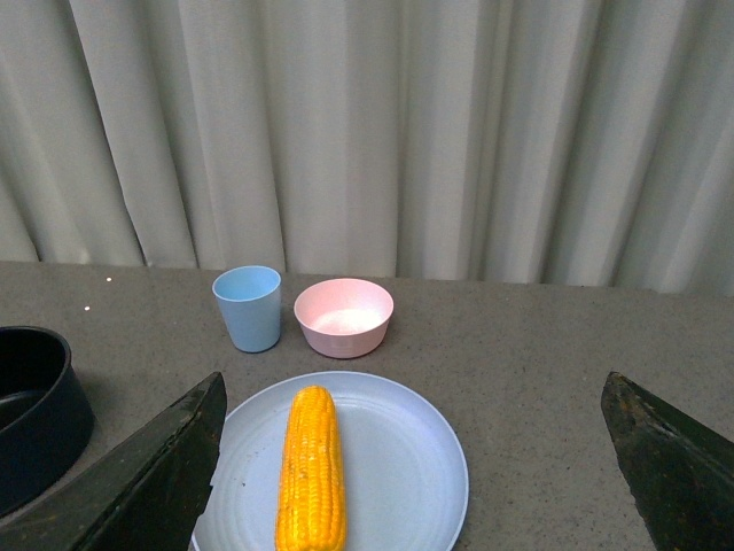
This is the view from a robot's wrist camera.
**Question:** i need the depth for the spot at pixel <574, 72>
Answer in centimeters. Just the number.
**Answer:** 53.7

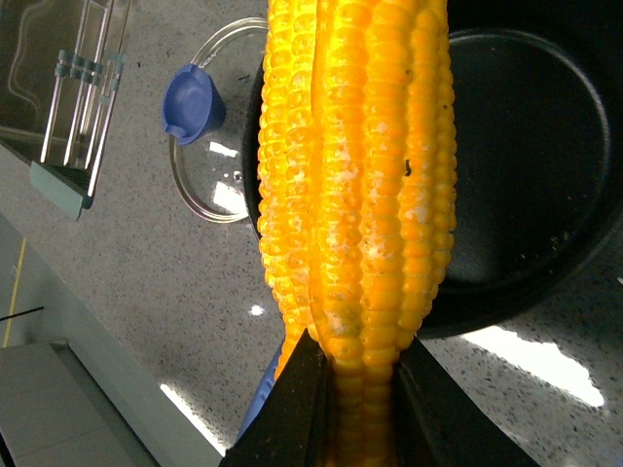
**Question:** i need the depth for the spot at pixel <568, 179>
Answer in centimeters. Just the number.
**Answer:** 18.9

